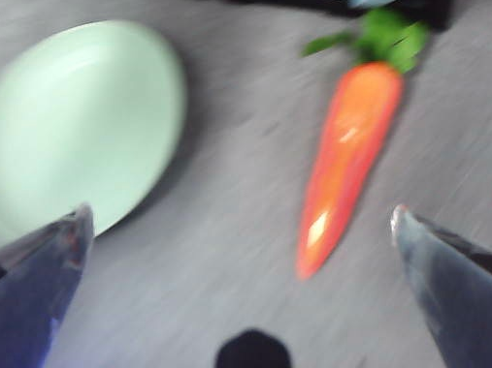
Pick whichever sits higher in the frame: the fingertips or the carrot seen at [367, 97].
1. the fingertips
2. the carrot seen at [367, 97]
2. the carrot seen at [367, 97]

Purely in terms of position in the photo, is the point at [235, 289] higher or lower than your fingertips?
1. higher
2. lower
2. lower

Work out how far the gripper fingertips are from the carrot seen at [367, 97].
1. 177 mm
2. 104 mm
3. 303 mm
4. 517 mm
1. 177 mm

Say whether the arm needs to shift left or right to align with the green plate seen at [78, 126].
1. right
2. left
2. left

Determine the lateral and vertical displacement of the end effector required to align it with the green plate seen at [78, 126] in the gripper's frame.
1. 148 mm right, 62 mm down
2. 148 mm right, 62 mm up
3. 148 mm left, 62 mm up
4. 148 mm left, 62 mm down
4. 148 mm left, 62 mm down

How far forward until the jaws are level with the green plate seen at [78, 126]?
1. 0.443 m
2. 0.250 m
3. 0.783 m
2. 0.250 m

